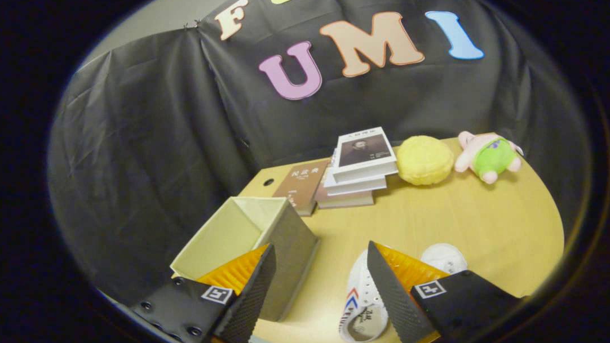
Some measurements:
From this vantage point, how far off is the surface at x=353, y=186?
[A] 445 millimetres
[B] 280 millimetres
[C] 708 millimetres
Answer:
A
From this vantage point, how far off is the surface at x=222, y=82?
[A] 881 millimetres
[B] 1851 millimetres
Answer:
A
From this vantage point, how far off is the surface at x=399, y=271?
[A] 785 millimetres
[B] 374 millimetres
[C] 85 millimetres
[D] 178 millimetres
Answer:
C
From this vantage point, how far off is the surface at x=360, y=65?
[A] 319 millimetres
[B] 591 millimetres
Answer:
B
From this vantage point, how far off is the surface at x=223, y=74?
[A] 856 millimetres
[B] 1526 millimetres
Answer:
A
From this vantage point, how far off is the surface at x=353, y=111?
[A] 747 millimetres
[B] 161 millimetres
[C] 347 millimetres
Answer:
A
